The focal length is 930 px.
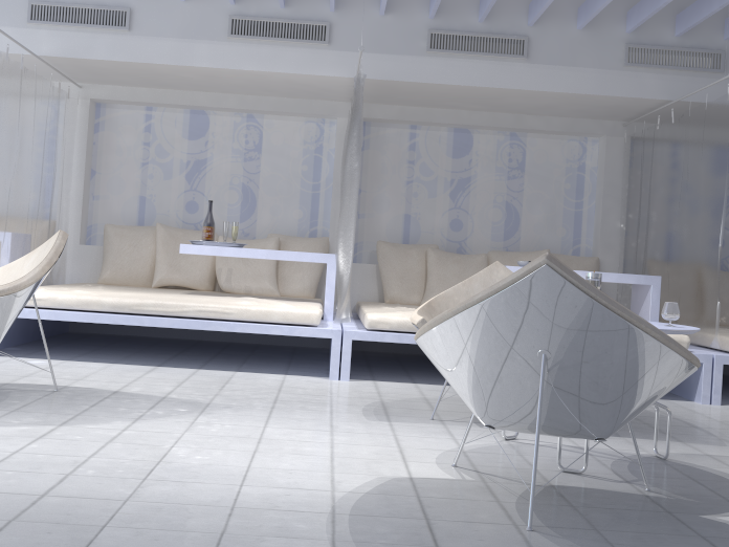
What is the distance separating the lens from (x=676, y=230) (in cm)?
624

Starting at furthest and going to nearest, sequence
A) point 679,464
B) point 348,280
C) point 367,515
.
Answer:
point 348,280 → point 679,464 → point 367,515

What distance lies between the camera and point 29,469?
2.82m

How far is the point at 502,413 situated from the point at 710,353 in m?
3.24

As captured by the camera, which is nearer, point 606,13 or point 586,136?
point 606,13

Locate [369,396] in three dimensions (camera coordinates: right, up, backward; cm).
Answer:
(2, -65, -491)

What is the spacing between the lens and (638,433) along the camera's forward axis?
4.33 m

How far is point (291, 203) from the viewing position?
7.69 metres

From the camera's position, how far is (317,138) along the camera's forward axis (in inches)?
303

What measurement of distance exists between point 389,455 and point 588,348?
1045 mm

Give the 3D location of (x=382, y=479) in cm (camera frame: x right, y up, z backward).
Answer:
(6, -67, -303)

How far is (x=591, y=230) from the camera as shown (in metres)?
7.78

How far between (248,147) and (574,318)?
5416 millimetres

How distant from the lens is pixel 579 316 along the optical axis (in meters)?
2.61

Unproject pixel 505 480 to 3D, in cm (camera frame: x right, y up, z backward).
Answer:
(47, -69, -315)

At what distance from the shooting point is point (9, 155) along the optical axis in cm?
595

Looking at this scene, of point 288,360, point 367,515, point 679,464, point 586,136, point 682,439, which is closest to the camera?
point 367,515

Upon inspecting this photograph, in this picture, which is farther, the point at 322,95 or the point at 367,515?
the point at 322,95

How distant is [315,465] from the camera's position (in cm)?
316

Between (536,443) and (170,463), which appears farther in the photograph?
(170,463)

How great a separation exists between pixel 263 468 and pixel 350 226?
272 cm

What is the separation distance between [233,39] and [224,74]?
0.32m

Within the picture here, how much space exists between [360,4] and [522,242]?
8.09 feet
